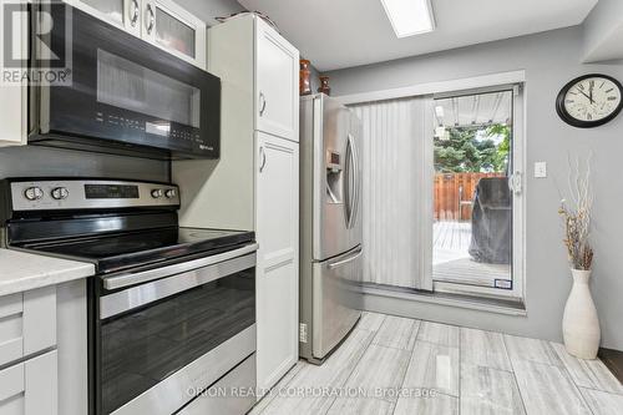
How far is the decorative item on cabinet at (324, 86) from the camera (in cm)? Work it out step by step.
Edges: (325, 75), (324, 93)
Physical size: about 15.2 cm
Apparent size = sqrt((325 - 324)^2 + (93 - 75)^2) = 18 px
Focal length: about 320 px
Depth = focal length * physical size / apparent size = 320 * 15.2 / 18 = 270.2 cm
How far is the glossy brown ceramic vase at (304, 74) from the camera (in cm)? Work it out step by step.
Edges: (305, 58), (305, 94)
Physical size: about 25.6 cm
Apparent size = 94 - 58 = 36 px
Depth = focal length * physical size / apparent size = 320 * 25.6 / 36 = 227.6 cm
